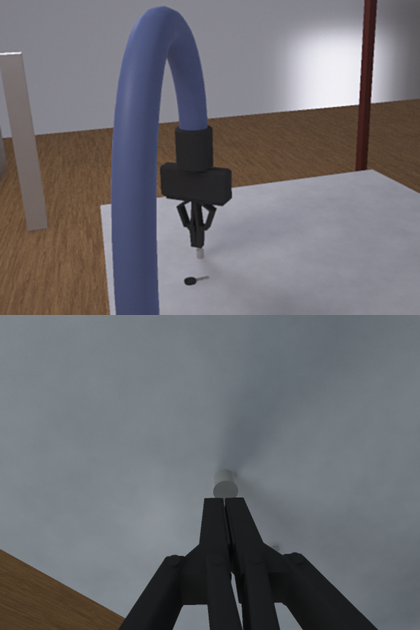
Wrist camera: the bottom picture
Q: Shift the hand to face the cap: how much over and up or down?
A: 0 centimetres right; 1 centimetre up.
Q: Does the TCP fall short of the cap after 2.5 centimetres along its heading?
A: No.
